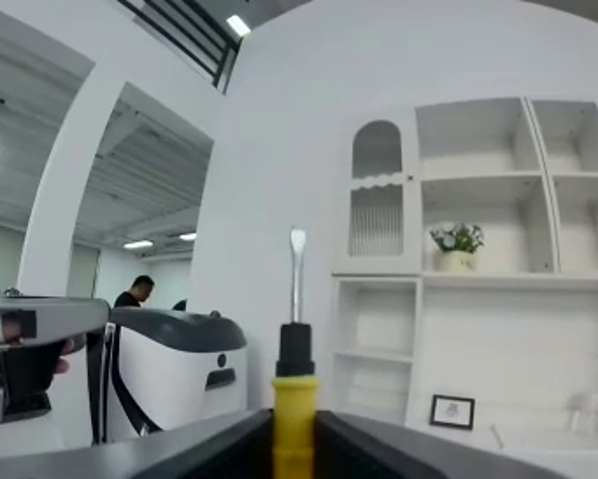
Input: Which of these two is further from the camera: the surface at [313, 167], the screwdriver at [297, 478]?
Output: the surface at [313, 167]
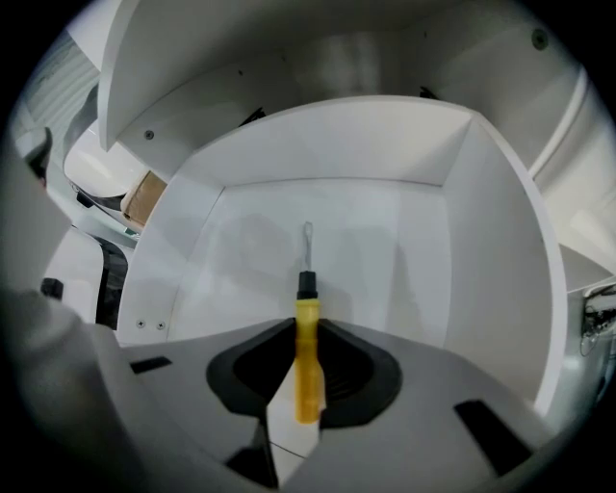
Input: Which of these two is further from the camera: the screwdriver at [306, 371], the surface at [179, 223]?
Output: the surface at [179, 223]
